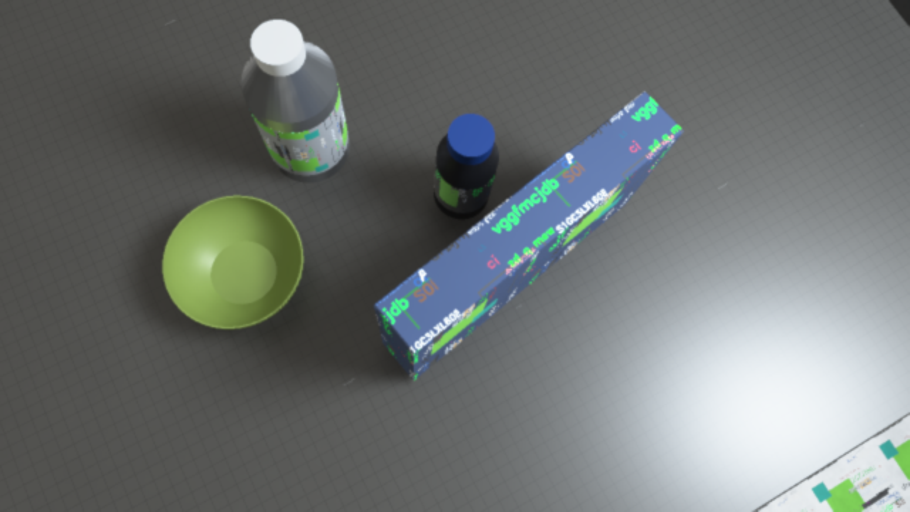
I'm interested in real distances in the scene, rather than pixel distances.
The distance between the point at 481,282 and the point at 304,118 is 159 millimetres.
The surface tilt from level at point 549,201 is 0°.
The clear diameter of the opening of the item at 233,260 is 93 millimetres.
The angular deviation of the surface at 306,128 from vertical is 0°.
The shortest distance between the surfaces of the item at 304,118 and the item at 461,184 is 71 millimetres.
